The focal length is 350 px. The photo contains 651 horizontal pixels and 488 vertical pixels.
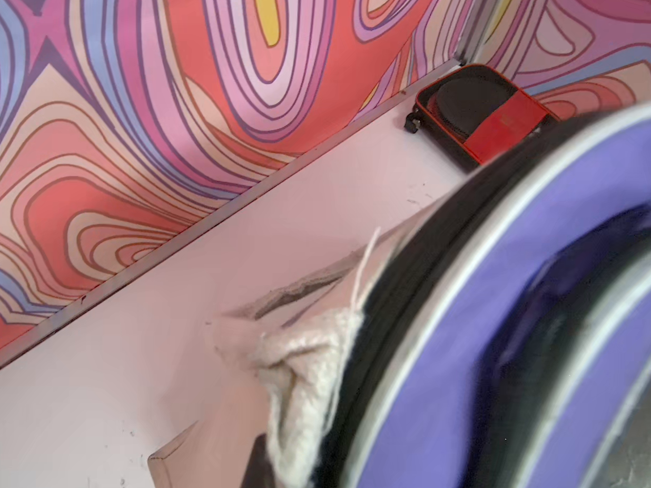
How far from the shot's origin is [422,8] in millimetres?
616

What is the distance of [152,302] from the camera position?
43.9cm

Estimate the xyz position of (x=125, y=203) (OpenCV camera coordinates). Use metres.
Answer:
(-0.256, -0.049, 0.421)

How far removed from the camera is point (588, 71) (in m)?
0.673

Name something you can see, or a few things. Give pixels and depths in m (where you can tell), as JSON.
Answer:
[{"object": "red band", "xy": [507, 126]}, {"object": "white bench", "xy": [41, 441], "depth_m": 0.342}]

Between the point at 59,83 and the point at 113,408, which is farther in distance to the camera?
the point at 113,408

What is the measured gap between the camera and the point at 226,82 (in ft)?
1.423

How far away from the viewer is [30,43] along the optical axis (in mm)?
269

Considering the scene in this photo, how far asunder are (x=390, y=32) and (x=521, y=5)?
0.269 metres

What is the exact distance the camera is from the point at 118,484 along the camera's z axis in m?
0.332

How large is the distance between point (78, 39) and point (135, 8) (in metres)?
0.059

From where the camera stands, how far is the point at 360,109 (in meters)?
0.660

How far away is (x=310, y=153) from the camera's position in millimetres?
617

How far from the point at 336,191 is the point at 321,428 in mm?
495

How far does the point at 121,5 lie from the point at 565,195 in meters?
0.375

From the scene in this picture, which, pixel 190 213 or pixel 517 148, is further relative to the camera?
pixel 190 213

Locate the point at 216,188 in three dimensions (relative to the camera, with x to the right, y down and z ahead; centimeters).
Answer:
(-16.8, -7.9, 52.3)

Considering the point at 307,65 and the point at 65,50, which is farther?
the point at 307,65
